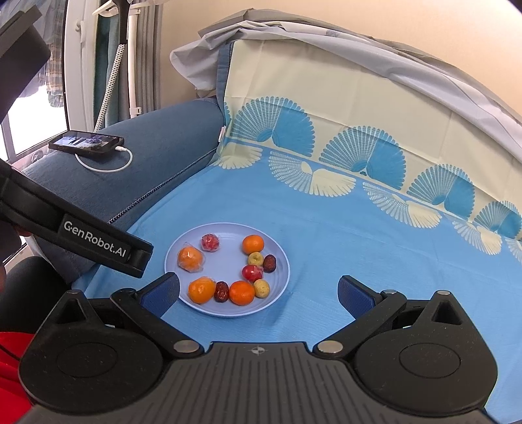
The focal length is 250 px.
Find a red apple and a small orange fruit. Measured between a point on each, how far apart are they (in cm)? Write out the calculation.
Red apple: at (253, 273), depth ≈ 36.6 cm
Small orange fruit: at (253, 243), depth ≈ 41.3 cm
Offset in the image plane ≈ 4.0 cm
Depth offset = 41.3 - 36.6 = 4.7 cm
Straight-line distance = √(offset in the image plane² + depth offset²) = √(4.0² + 4.7²) = 6.2 cm
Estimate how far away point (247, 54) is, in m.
0.643
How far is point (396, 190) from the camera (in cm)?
66.8
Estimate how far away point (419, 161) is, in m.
0.610
